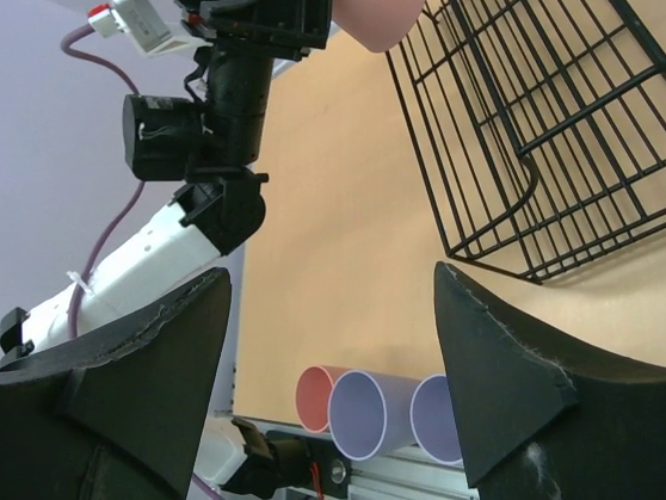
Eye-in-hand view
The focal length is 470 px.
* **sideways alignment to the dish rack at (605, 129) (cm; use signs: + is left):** -27.2
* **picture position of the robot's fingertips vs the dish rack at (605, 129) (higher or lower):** lower
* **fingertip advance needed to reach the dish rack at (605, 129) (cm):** 29.5
